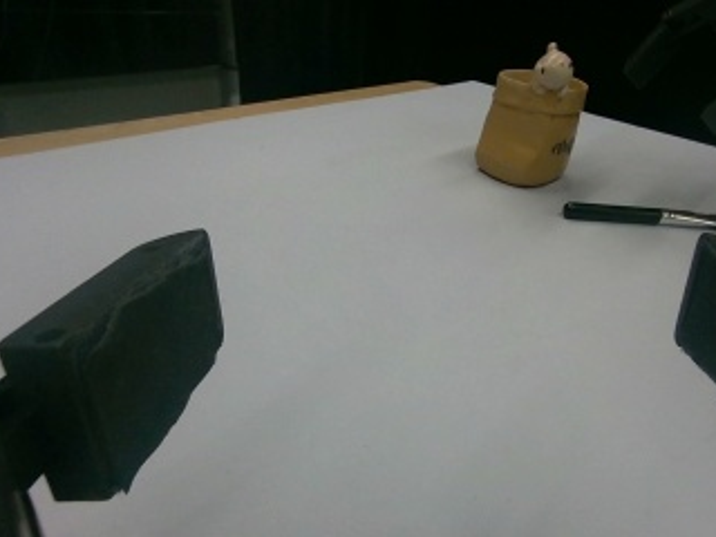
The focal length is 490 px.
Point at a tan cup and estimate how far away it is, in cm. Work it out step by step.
Position in the image: (531, 126)
Endpoints: (514, 185), (540, 92)
Apparent span = sqrt((540 - 514)^2 + (185 - 92)^2) = 97 px
Physical span: about 7.2 cm
Depth = focal length * physical span / apparent span = 490 * 7.2 / 97 = 36.4 cm
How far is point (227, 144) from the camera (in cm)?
41.0
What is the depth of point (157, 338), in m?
0.070
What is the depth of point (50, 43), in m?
1.353
